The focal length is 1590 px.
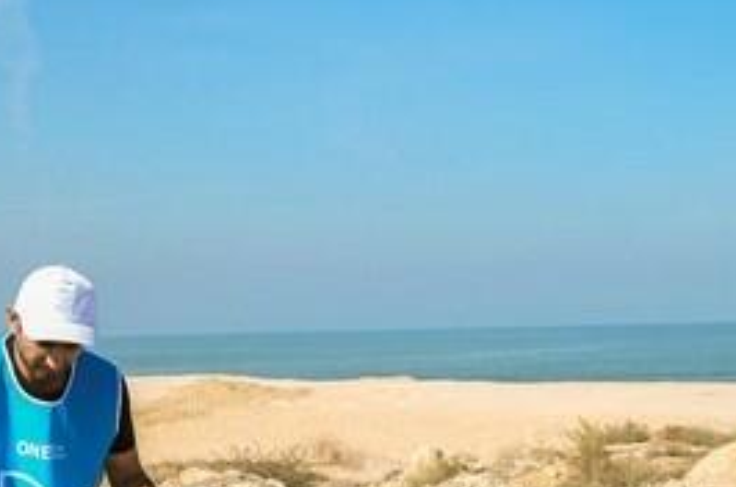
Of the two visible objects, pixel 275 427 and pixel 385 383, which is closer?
pixel 275 427

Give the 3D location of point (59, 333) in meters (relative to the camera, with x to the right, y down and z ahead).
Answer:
(-0.73, 0.22, 3.82)

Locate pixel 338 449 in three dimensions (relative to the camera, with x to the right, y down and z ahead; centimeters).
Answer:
(-36, 255, 1958)

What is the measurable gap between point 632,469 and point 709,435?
463 centimetres

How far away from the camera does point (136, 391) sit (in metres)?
32.0

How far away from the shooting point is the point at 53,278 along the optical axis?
12.6 feet

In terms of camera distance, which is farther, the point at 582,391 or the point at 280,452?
the point at 582,391

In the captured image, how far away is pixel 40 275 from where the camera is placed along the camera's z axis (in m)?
3.85

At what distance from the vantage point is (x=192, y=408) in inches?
1060

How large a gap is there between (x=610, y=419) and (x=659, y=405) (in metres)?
5.84

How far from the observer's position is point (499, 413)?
25273 mm

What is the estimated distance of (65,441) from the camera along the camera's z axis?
390cm

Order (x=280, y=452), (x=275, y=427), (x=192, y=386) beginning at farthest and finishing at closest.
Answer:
(x=192, y=386), (x=275, y=427), (x=280, y=452)

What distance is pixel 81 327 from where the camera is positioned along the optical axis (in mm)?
3859

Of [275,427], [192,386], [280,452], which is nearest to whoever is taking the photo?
[280,452]

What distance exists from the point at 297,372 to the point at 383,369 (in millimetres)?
4856

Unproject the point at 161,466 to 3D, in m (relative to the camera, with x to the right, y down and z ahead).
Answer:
(-2.10, 2.29, 16.31)

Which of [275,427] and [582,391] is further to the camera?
[582,391]

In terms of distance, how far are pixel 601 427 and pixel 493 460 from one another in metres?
2.57

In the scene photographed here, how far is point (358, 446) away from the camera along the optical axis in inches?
797

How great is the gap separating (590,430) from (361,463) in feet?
9.07

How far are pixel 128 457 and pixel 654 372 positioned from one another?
6180 centimetres

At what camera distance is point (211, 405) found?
2723 centimetres
